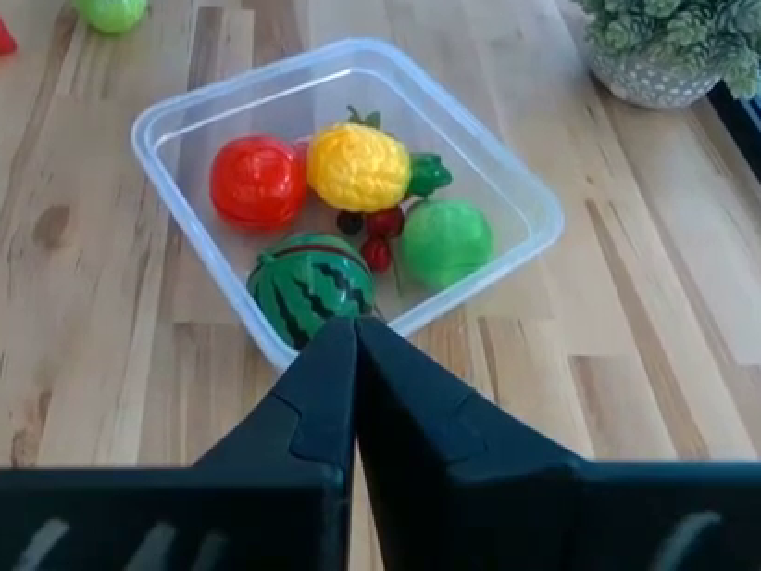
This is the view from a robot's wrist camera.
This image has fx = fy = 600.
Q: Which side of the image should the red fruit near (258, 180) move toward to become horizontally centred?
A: Right
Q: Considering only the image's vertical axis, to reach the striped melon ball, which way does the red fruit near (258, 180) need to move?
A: Down
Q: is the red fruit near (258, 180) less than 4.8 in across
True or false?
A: True
